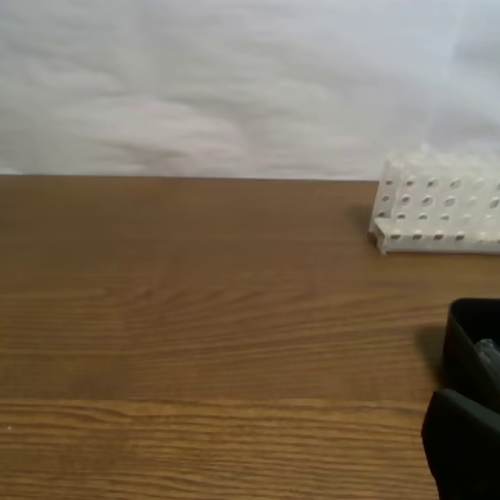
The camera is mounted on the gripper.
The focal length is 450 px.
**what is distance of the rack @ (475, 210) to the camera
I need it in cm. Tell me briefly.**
Looks like 44.4cm.

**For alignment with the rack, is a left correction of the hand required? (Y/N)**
N

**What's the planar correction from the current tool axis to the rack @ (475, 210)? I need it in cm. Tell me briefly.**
Go 24.9cm to the right and 8.9cm down.

